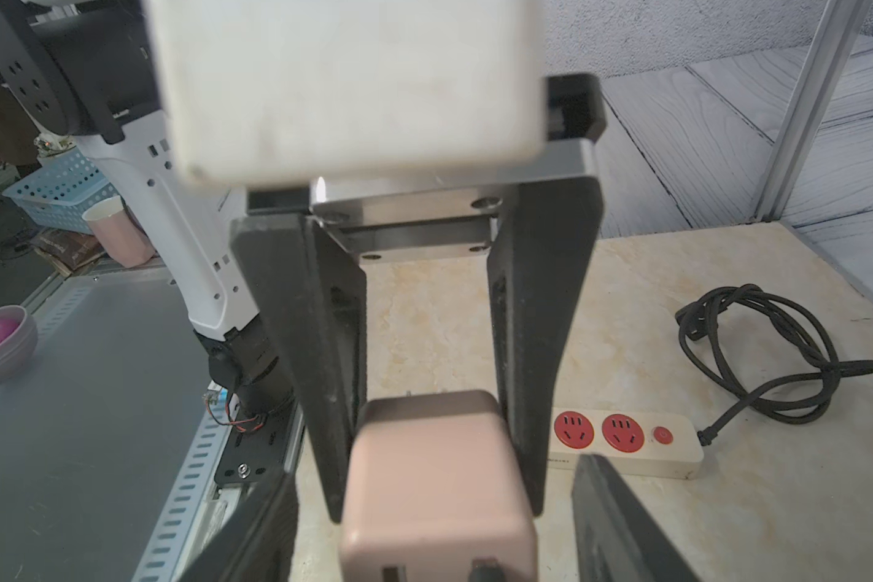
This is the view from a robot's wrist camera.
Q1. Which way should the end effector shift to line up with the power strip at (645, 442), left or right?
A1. Right.

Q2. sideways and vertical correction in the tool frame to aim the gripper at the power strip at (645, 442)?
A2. Right: 21.8 centimeters, then down: 24.6 centimeters.

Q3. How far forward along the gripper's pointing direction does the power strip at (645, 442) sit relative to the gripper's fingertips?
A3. 20.8 centimeters.

